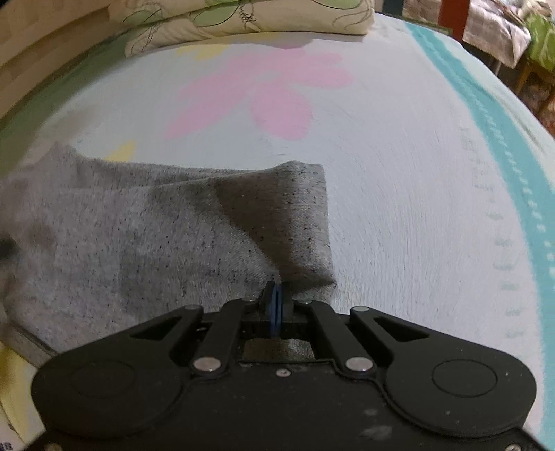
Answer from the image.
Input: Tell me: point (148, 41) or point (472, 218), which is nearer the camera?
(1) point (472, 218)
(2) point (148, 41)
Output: 1
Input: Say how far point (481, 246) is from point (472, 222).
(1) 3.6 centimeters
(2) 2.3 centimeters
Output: 2
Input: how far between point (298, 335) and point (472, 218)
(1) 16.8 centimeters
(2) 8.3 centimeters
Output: 1
